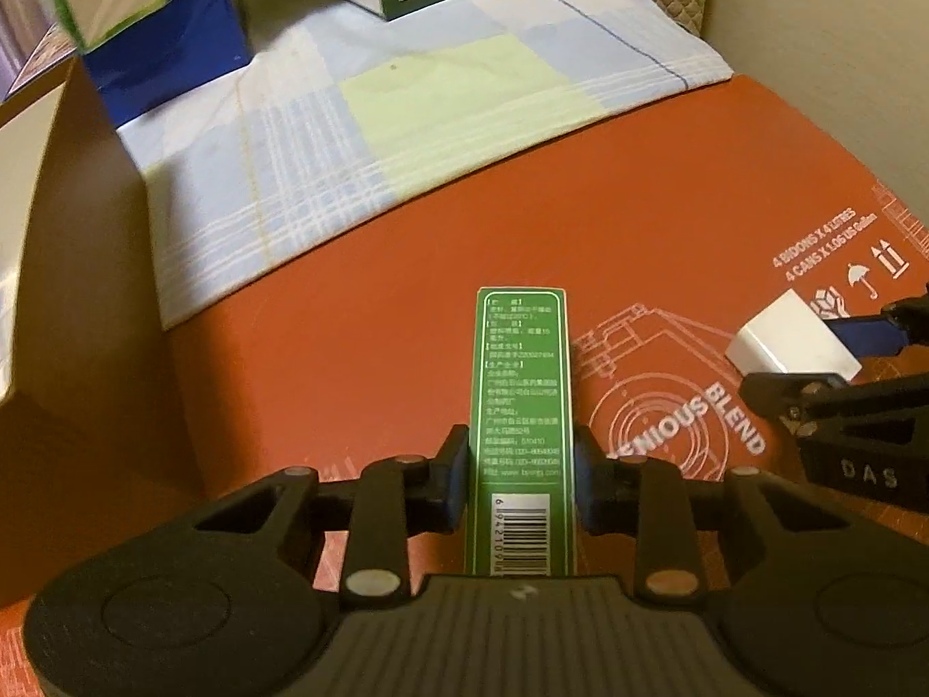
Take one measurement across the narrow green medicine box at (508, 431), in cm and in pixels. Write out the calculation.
Actual span ≈ 3.0 cm
Edge pixels: (469, 431), (573, 431)
Span in the image = 573 - 469 = 104 px
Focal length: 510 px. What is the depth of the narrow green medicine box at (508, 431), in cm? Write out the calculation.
Depth = focal length · actual span / span in the image = 510 · 3.0 / 104 = 14.7 cm
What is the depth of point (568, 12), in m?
0.396
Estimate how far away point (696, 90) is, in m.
0.341
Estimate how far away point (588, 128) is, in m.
0.311
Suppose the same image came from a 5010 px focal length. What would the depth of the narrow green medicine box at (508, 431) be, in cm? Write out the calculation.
Depth = focal length · actual span / span in the image = 5010 · 3.0 / 104 = 144.5 cm
